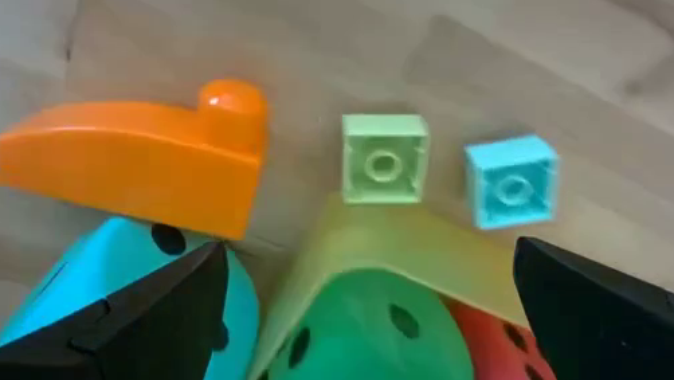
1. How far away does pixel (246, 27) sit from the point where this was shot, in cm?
Maybe 16.7 centimeters.
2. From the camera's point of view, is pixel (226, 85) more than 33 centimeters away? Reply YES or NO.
NO
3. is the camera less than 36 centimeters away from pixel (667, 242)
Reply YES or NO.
YES
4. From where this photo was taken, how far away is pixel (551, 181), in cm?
Roughly 18.0 centimeters.
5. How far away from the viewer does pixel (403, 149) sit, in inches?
Close to 6.8 inches.
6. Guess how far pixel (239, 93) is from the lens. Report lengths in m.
Roughly 0.165 meters.
